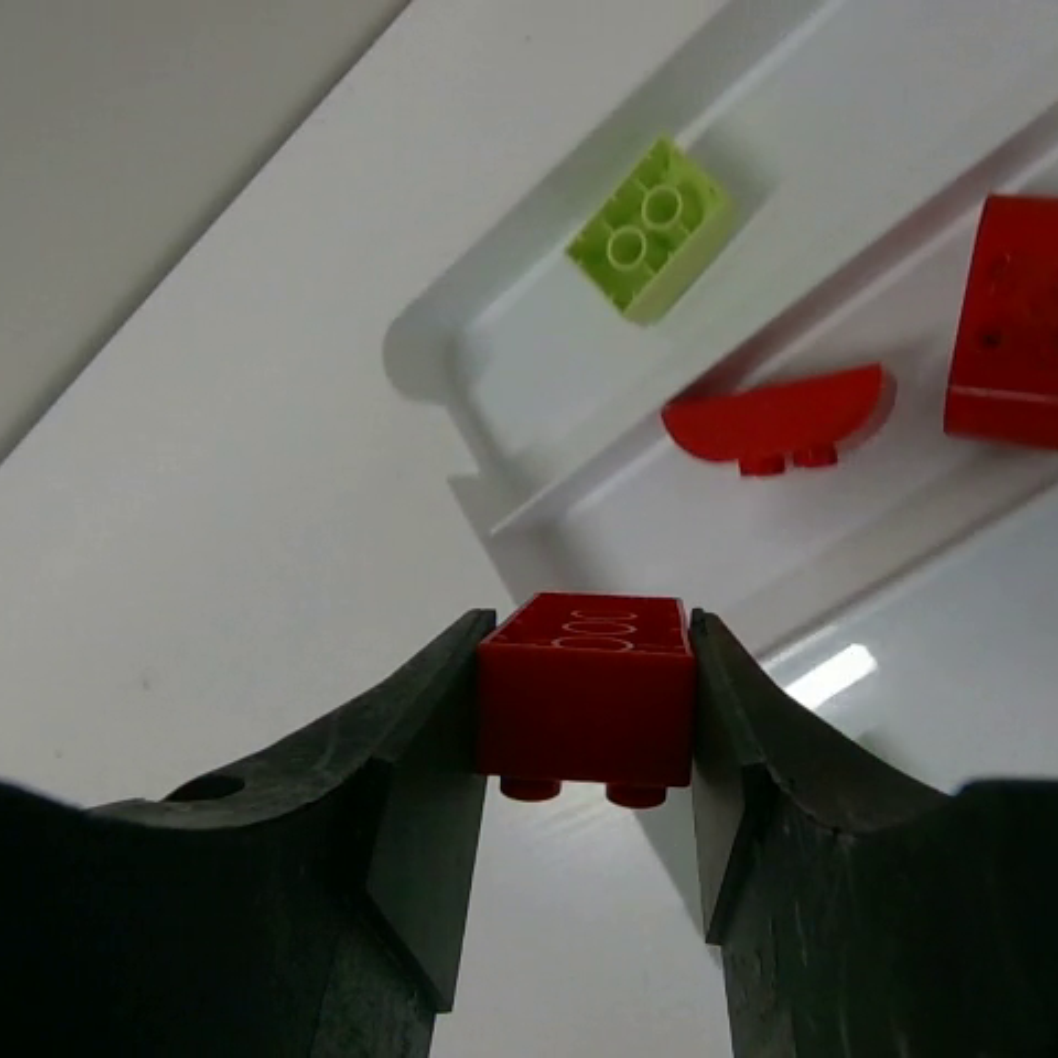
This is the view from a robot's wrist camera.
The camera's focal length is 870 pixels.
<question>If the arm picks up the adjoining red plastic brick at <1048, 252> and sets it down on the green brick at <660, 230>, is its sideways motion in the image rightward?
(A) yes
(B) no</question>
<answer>(B)</answer>
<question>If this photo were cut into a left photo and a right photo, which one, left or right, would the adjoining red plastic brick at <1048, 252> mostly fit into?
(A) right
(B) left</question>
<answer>(A)</answer>
